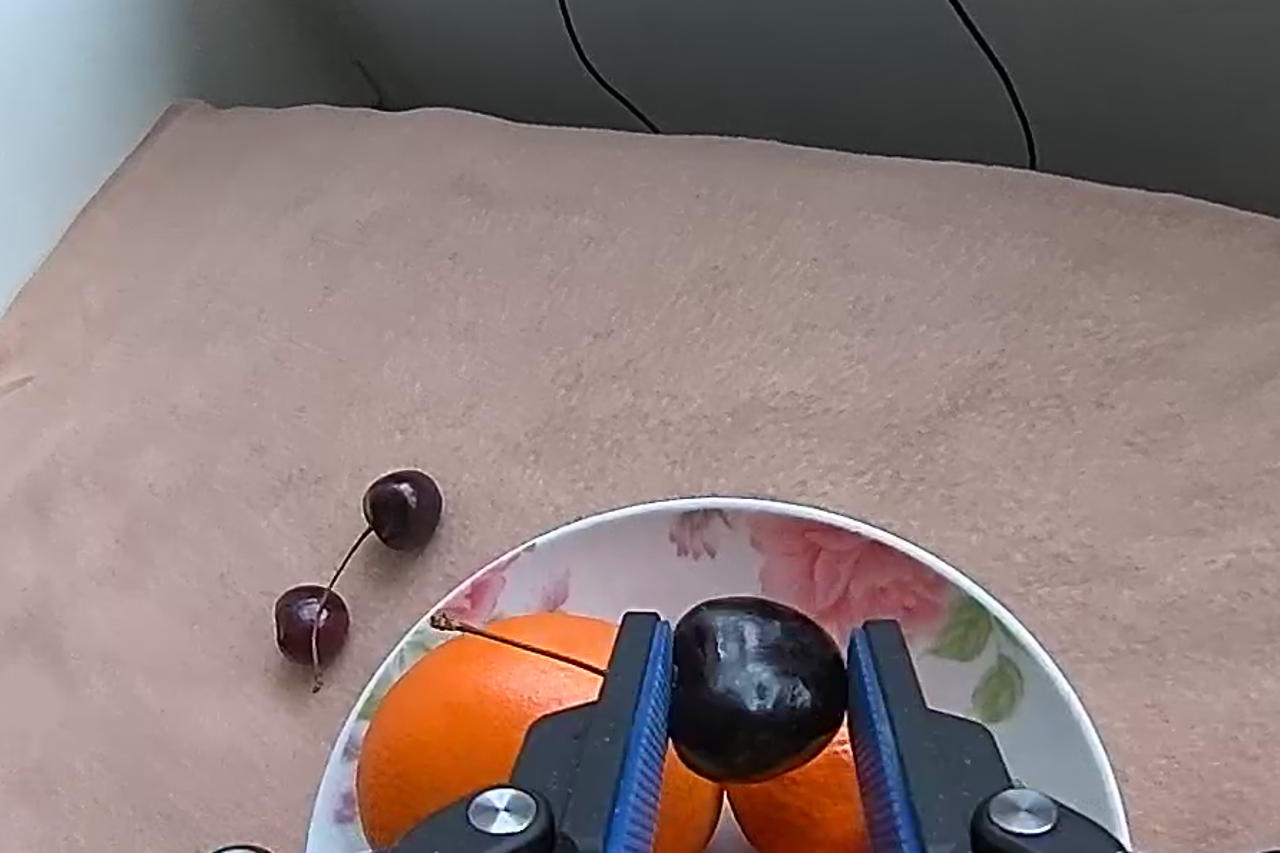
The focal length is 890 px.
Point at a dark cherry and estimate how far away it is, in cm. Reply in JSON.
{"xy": [756, 690], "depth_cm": 11.9}
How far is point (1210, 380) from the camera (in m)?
0.21
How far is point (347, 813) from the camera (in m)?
0.18
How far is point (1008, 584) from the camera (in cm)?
20.3
